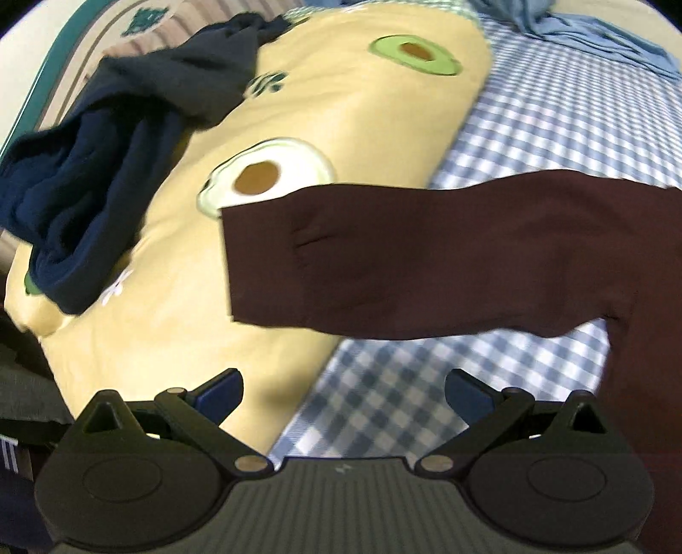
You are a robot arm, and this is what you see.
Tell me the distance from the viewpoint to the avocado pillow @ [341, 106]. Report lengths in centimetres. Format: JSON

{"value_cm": 29.5}

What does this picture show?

A black two-fingered gripper is above a dark brown garment with its sleeve stretched out over checked and yellow fabrics, with dark blue cloth bunched at the upper left.

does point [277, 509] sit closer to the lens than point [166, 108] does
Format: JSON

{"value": true}

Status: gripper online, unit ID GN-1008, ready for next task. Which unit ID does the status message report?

The reported unit ID is GN-1008.

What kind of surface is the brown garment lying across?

It lies across a bed-like surface with checked blue-and-white fabric and a yellow printed fabric.

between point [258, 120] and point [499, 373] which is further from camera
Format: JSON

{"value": "point [258, 120]"}

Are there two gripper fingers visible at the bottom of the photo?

Yes, there are two.

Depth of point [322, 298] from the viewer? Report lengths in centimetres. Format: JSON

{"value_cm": 25.8}

